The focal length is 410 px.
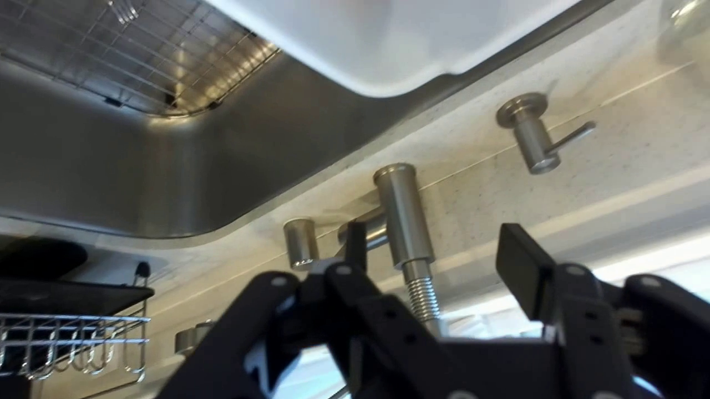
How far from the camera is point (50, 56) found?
1.746 ft

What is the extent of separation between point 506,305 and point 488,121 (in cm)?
22.1

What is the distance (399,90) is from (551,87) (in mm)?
149

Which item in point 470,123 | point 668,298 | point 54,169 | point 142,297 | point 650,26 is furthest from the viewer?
point 142,297

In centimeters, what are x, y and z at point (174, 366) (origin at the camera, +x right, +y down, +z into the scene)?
(-34.7, 31.3, 76.9)

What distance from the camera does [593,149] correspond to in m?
0.44

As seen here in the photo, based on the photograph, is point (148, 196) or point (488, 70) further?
point (148, 196)

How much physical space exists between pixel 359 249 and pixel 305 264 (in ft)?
1.37

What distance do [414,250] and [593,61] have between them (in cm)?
25.2

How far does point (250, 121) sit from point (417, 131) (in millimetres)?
296

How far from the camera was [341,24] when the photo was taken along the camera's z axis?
0.34 m

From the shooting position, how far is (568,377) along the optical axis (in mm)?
79

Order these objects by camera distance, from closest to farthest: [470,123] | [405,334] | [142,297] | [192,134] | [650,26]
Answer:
[405,334] → [650,26] → [470,123] → [142,297] → [192,134]

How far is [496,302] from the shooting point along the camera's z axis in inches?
18.82

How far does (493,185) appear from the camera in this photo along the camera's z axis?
1.639 ft

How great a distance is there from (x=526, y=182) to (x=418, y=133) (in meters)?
0.15

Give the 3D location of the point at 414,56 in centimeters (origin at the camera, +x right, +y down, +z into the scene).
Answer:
(5.4, -13.9, 39.2)

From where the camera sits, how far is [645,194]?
405 millimetres

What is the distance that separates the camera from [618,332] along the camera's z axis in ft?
0.29

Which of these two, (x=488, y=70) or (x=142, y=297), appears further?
(x=142, y=297)

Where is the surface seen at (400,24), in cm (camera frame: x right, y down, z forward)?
(3.8, -15.7, 36.1)

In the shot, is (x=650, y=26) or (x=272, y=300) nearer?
(x=272, y=300)

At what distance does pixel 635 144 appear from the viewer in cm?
41.8
